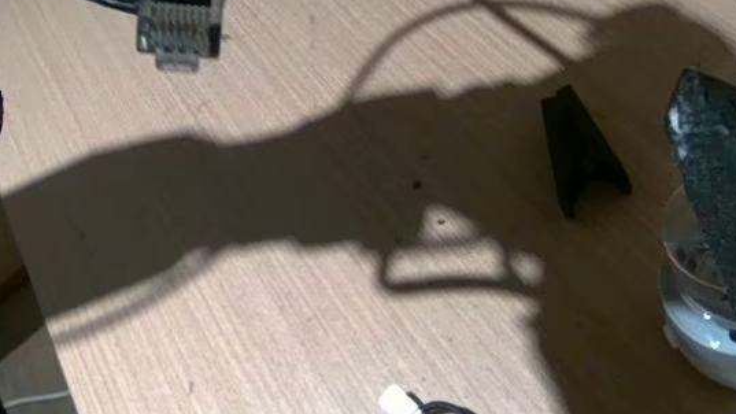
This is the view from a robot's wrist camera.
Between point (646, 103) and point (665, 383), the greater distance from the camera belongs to point (646, 103).
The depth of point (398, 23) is 508 millimeters.
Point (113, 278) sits 508 millimeters from the camera.
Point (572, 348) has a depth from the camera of 389 millimeters.
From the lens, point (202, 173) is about 518 millimeters away.
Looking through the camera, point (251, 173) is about 503 millimeters away.
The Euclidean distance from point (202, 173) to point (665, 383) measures 274 millimeters.
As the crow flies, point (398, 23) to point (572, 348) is 213 millimeters.
